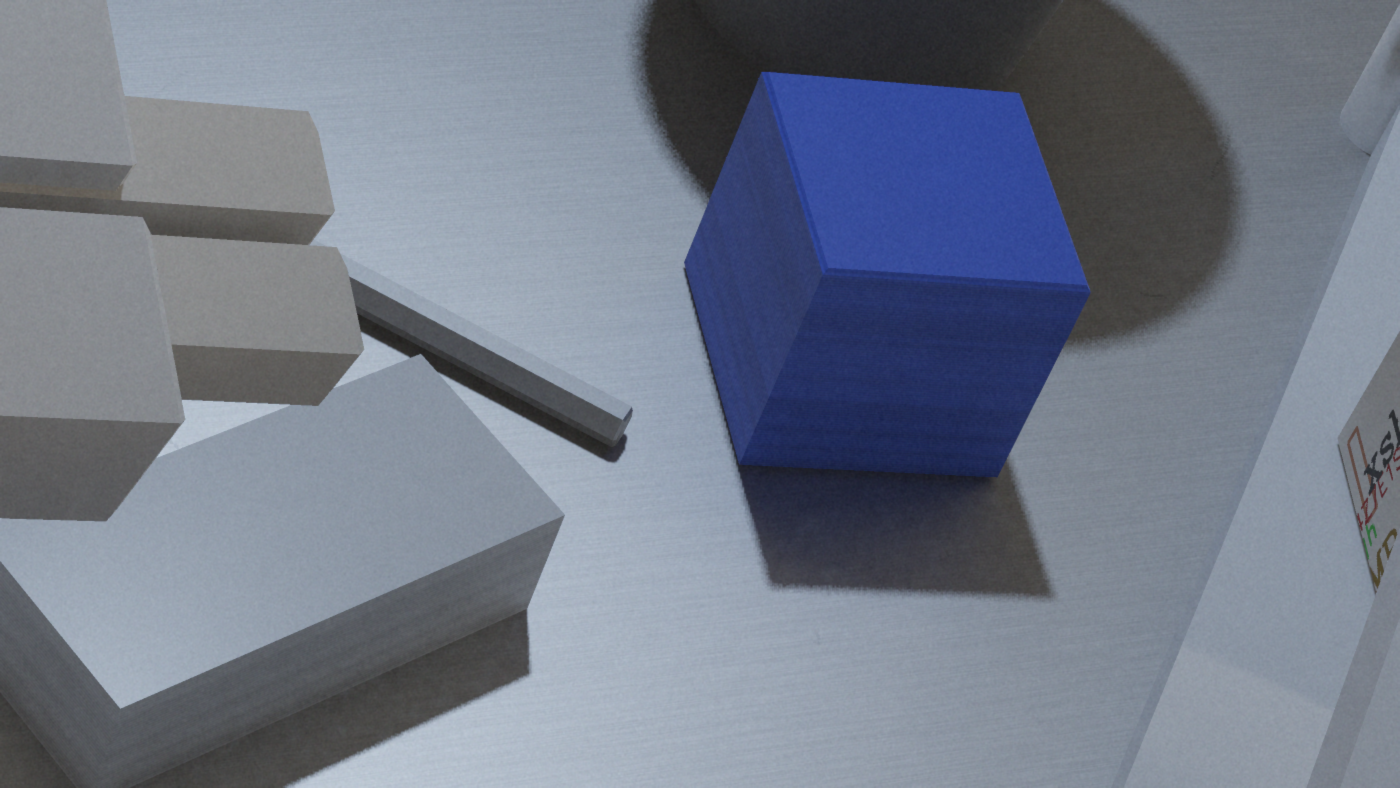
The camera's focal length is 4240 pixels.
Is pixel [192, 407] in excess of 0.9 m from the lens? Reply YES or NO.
NO

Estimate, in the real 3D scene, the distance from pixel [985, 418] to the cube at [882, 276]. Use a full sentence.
Pixel [985, 418] and the cube at [882, 276] are 0.039 m apart.

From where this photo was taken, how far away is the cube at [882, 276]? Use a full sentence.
The cube at [882, 276] has a depth from the camera of 0.610 m.

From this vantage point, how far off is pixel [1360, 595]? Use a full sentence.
The estimated depth of pixel [1360, 595] from the camera is 0.629 m.

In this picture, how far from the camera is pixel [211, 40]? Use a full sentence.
The distance from the camera to pixel [211, 40] comes out to 0.666 m.

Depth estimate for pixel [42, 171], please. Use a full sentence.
By my estimate, pixel [42, 171] is 0.393 m from the camera.

